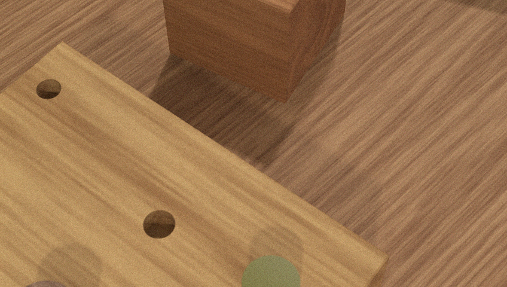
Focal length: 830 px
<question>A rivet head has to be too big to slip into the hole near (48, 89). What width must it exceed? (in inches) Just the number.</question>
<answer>0.3</answer>
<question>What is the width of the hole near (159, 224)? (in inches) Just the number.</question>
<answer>0.3</answer>
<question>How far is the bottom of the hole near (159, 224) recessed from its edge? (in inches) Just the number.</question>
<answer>0.3</answer>
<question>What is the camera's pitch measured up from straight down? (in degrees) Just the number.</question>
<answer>33</answer>
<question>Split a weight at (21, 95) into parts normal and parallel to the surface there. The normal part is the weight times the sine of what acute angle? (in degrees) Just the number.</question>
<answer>90</answer>
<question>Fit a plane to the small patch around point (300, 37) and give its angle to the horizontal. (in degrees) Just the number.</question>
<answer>90</answer>
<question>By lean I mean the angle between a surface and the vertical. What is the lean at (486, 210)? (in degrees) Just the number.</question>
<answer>90</answer>
